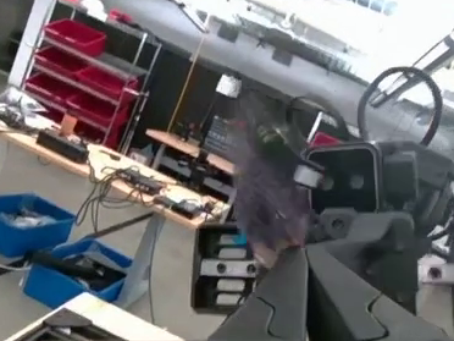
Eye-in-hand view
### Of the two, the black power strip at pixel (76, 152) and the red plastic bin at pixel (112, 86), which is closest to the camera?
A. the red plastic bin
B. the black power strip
B

